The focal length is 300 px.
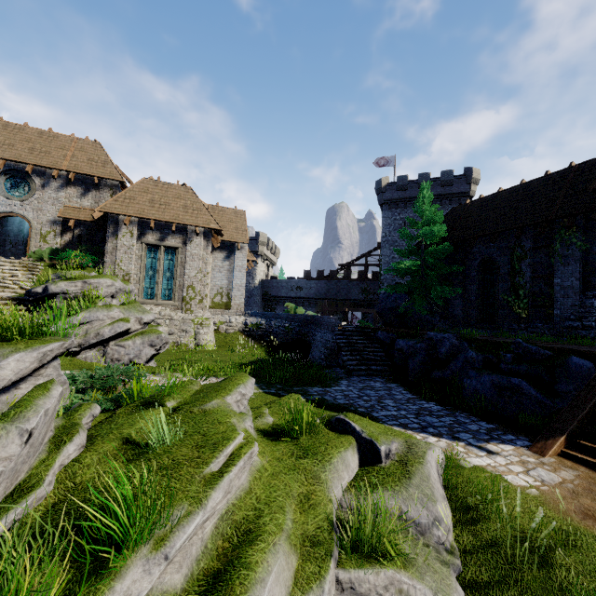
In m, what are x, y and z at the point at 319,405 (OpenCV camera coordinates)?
(0.65, 3.21, 8.90)

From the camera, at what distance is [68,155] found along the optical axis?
19.7m

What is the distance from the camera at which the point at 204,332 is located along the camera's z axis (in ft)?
62.8

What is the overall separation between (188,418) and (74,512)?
79.1 inches

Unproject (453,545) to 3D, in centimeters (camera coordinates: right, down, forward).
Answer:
(228, 363, 438)

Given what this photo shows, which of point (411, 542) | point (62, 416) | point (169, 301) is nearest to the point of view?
point (411, 542)

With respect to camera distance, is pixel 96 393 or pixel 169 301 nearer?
pixel 96 393

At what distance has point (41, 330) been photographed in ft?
20.2

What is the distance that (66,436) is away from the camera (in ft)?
14.5

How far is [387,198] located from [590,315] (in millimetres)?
28587

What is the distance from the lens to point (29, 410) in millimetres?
3666

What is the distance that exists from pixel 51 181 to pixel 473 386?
2538 cm

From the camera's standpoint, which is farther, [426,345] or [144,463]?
[426,345]

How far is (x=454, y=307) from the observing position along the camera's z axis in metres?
19.4

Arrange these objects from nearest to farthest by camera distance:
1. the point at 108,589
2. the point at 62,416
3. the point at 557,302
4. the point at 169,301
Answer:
the point at 108,589 → the point at 62,416 → the point at 557,302 → the point at 169,301

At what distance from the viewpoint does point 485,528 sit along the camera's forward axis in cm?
455

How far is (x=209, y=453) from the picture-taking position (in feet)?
13.7

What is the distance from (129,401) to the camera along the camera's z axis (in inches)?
255

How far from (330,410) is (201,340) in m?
12.6

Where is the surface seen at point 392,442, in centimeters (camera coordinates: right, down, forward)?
(177, 271, 559)

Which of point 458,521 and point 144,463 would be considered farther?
point 458,521

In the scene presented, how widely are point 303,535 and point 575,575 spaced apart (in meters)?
3.59

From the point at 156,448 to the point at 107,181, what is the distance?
2149 cm
